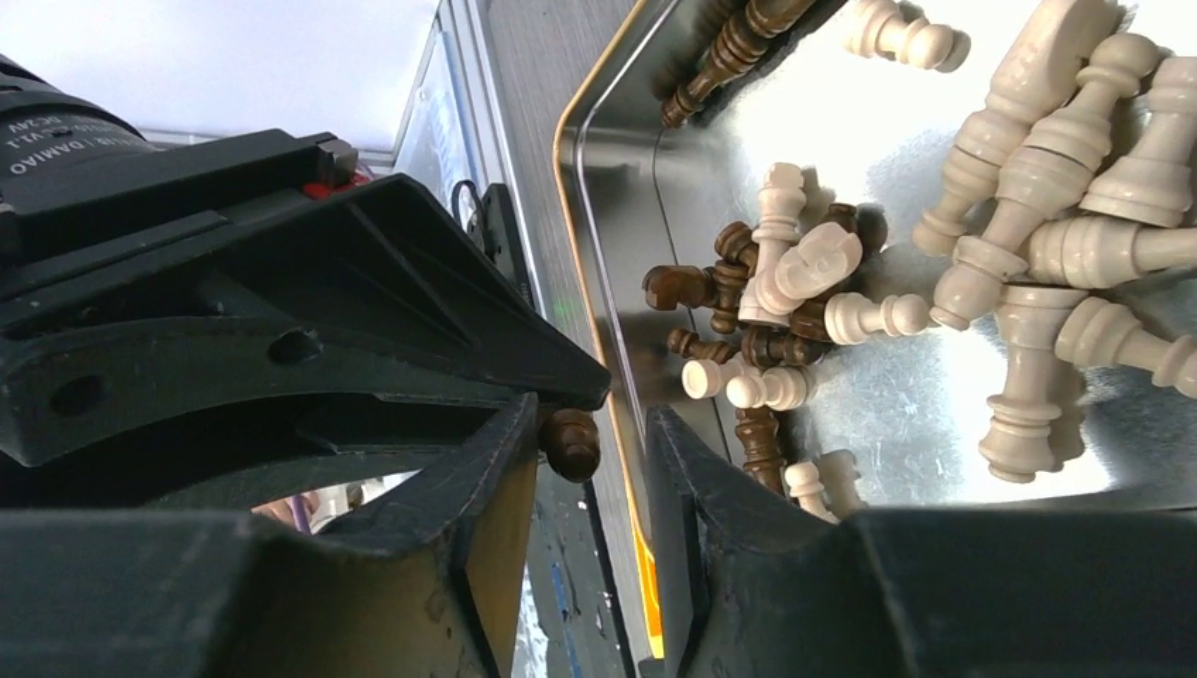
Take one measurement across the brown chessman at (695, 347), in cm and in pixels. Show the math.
Physical size ≈ 2.6 cm
Endpoints: (668, 338), (729, 358)
Apparent size = √((729 - 668)² + (358 - 338)²) = 64 px
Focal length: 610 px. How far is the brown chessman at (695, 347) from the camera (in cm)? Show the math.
Distance = focal length · physical size / apparent size = 610 · 2.6 / 64 = 24.8 cm
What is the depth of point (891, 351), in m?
0.188
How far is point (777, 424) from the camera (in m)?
0.219
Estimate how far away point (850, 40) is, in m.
0.180
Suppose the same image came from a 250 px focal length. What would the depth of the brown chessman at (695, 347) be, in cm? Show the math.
Distance = focal length · physical size / apparent size = 250 · 2.6 / 64 = 10.2 cm
